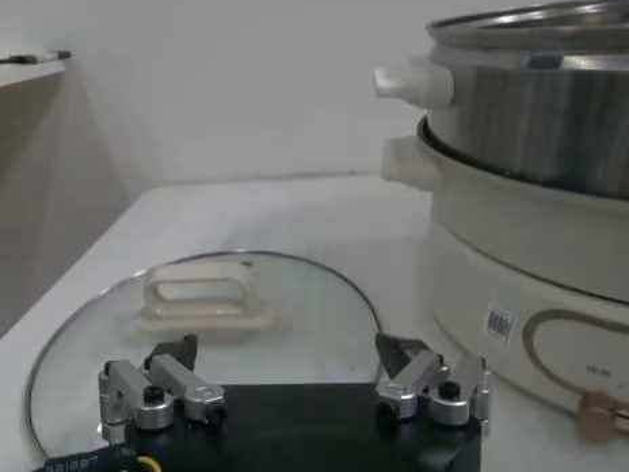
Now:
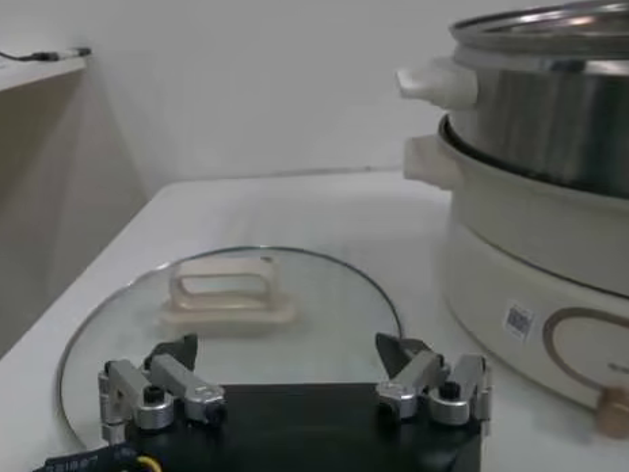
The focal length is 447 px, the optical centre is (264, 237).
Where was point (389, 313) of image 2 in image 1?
[370, 318]
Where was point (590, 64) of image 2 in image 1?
[566, 60]
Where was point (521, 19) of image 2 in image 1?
[499, 19]
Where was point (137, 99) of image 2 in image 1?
[118, 102]
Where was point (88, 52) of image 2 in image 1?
[68, 55]
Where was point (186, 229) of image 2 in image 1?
[167, 234]
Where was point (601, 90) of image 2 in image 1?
[577, 86]
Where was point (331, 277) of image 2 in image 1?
[312, 281]
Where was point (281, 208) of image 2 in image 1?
[263, 212]
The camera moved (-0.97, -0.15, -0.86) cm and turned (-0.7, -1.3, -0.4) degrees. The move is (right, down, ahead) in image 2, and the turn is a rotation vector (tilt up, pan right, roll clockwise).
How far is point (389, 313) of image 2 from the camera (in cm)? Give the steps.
In image 1: (370, 318)
Lens distortion: small
Corrected for the turn = (370, 318) rotated by (0.7, 1.3, 0.4) degrees = (380, 314)
Shift in x = 380 − 389 = -9 px, too small to triangulate
Depth ≈ 37.8 cm
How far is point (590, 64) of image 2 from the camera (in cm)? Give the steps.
In image 1: (566, 60)
Lens distortion: small
Corrected for the turn = (566, 60) rotated by (0.7, 1.3, 0.4) degrees = (584, 53)
Shift in y = 53 − 64 = -11 px
Pixels from centre = 53 − 237 = -184 px
Depth = (focal length × move down − pixels from centre × move ahead) / shift = (447 × (-0.15) − (-184) × (-0.86)) / (-11) = (-67.05 − 158.24) / (-11) = -225.29 / (-11) = 20.5 cm
